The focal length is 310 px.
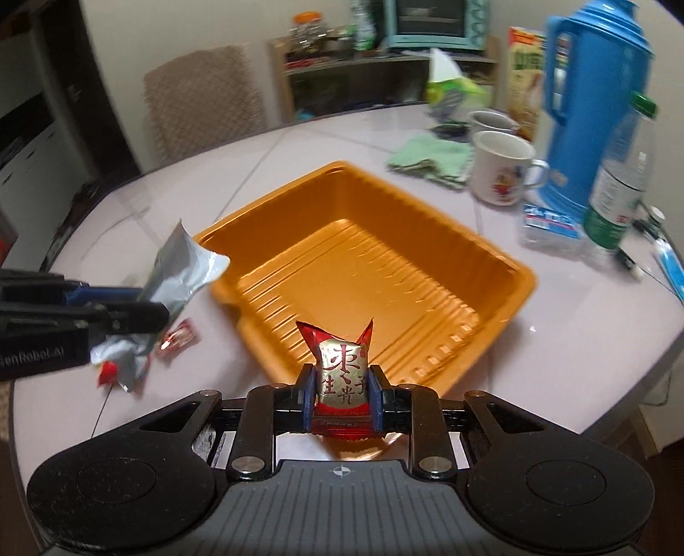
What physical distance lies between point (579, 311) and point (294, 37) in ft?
4.167

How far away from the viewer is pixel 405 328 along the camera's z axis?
0.973 feet

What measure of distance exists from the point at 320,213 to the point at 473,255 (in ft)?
0.636

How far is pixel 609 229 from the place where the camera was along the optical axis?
26.9 cm

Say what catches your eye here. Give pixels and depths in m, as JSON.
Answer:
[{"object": "crinkly silver bag", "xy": [180, 274], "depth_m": 0.181}, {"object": "small red candy", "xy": [180, 338], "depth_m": 0.301}]

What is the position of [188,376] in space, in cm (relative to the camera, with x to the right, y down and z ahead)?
(-15.3, 8.1, 28.8)

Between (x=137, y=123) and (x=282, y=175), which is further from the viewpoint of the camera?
(x=137, y=123)

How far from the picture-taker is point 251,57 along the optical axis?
106.4 centimetres

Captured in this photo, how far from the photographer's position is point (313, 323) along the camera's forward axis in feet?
1.017

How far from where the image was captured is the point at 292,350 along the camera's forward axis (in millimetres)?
292

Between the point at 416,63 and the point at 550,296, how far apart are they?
1.181 metres

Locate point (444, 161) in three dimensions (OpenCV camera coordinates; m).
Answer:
(0.157, -0.202, 0.435)

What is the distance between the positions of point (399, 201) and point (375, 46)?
3.819 ft

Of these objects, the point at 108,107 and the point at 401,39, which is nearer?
the point at 401,39

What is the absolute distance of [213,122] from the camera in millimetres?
1047

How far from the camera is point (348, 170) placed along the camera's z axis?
36.1 cm

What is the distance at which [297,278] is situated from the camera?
1.139 ft

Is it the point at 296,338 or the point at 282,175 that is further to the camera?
the point at 282,175
